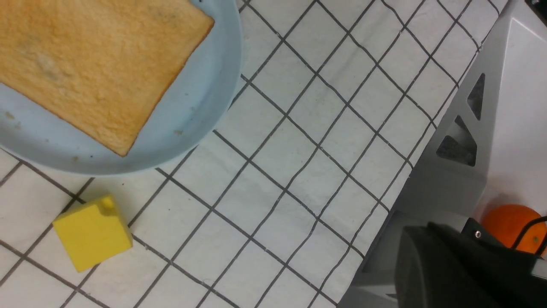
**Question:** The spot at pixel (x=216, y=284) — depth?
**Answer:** 30.4 cm.

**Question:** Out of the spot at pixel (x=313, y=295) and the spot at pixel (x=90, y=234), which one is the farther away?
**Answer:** The spot at pixel (x=313, y=295).

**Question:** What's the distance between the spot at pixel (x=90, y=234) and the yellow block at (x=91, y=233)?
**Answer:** 0.1 cm.

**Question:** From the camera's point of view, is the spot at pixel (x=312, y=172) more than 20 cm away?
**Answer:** Yes.

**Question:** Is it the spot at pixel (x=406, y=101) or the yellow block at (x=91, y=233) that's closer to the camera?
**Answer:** The yellow block at (x=91, y=233).

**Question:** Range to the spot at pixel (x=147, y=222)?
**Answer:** 28.7 cm.

